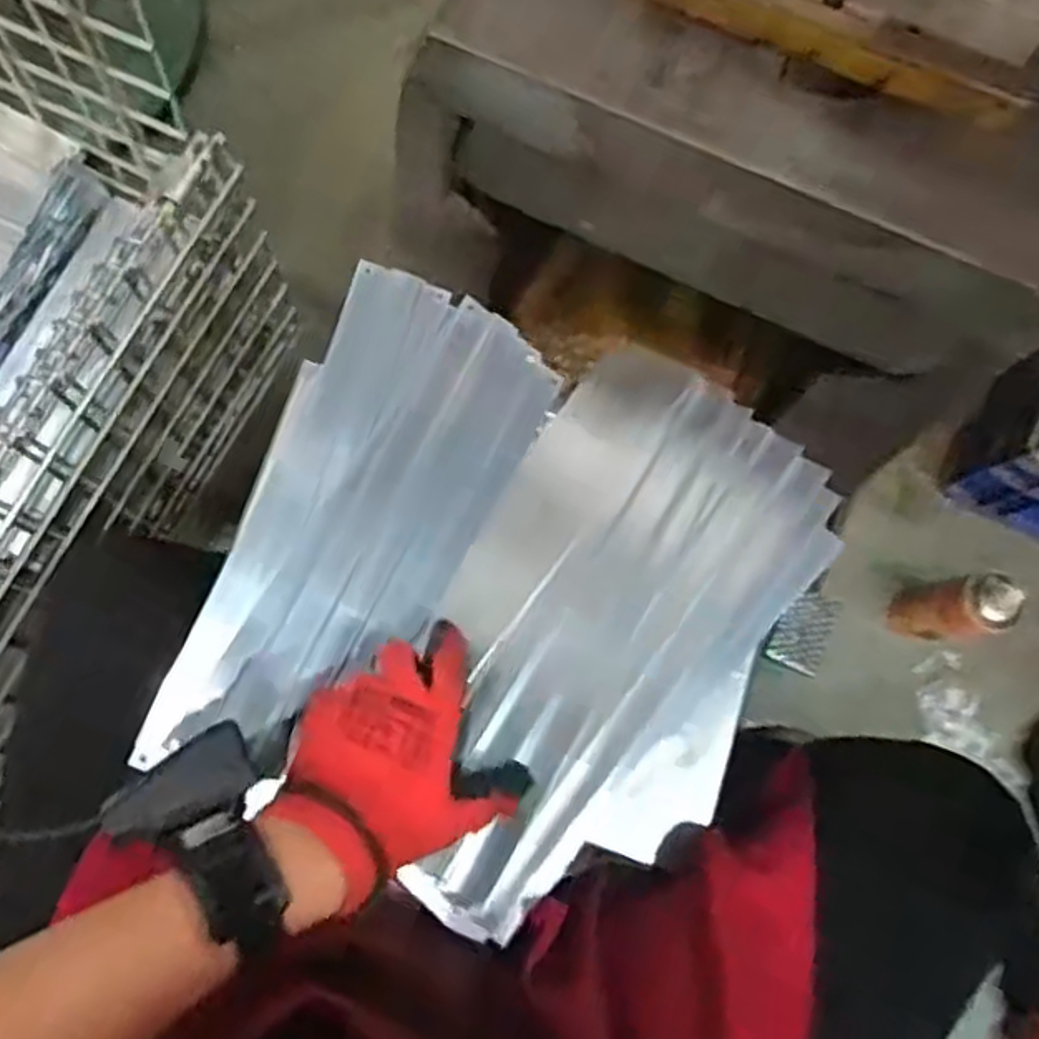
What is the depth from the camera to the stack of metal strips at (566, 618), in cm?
57.3
